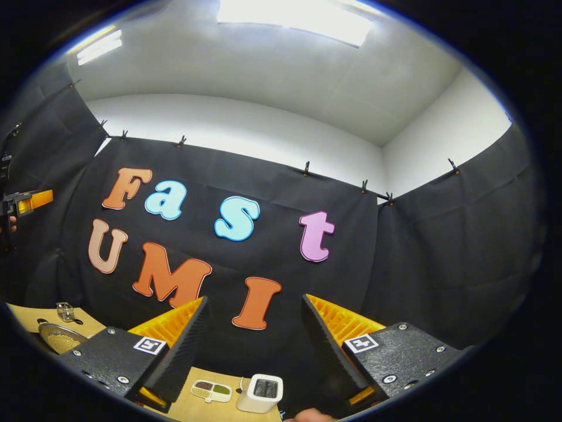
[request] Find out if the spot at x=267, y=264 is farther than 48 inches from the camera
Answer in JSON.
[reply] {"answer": false}
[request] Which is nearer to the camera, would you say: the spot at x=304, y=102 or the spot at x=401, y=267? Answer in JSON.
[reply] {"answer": "spot at x=401, y=267"}
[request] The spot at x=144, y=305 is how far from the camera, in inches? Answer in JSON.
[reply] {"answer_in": 23.4}
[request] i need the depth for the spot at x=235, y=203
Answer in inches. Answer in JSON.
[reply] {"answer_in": 33.5}
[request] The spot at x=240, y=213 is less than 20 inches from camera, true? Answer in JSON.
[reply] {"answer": false}
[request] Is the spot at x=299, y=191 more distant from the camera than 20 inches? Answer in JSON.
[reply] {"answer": true}
